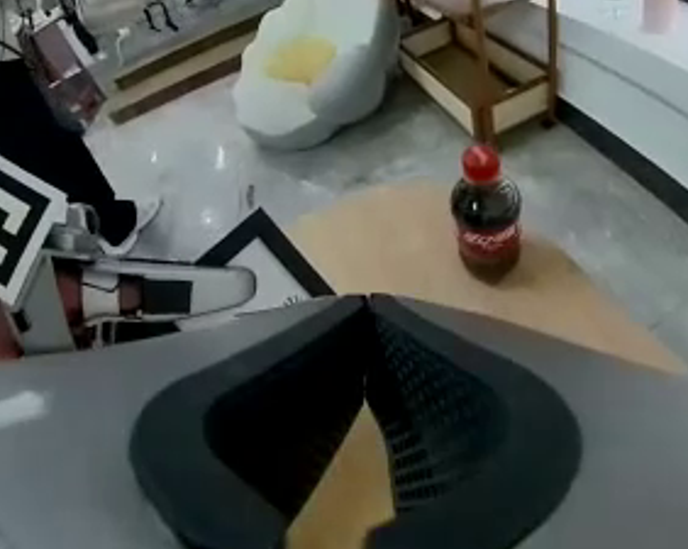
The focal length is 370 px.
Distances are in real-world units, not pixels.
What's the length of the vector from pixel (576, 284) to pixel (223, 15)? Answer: 282 centimeters.
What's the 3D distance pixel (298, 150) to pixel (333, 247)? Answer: 101 centimeters.
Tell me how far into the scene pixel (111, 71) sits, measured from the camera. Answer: 229 centimeters.
